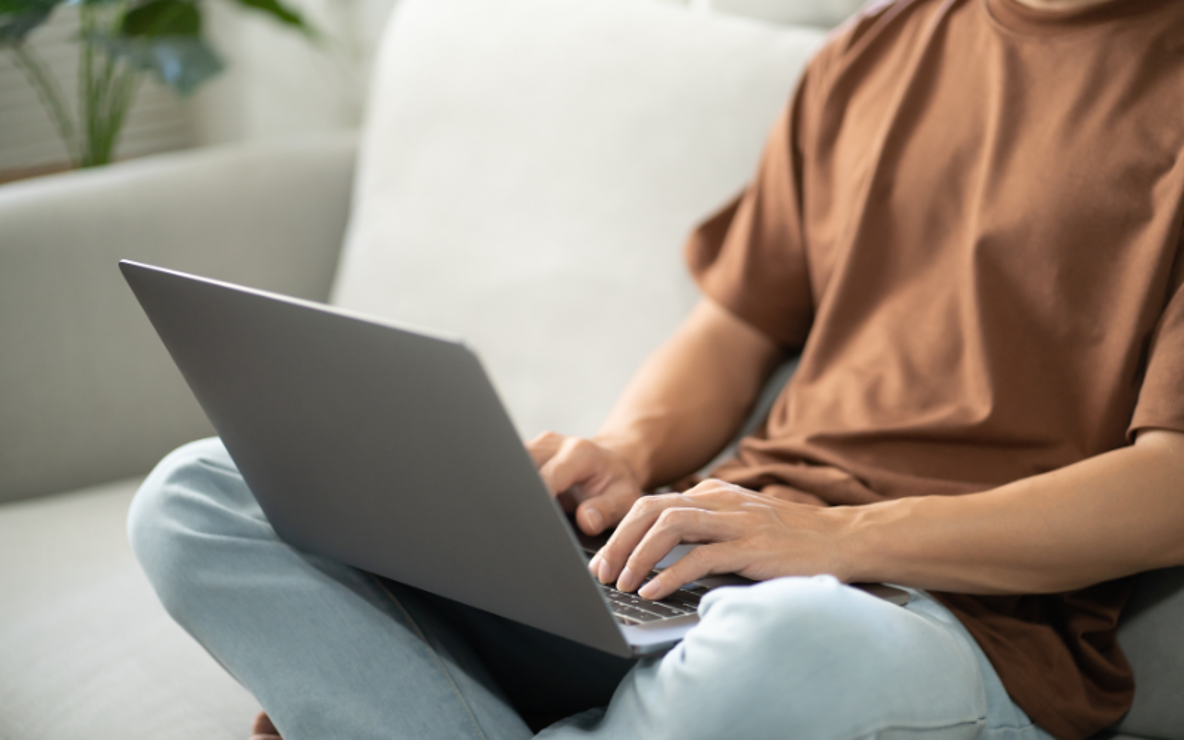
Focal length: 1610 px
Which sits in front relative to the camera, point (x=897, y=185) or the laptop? the laptop
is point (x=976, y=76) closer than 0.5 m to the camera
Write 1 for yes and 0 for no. 0
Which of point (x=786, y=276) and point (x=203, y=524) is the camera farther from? point (x=786, y=276)
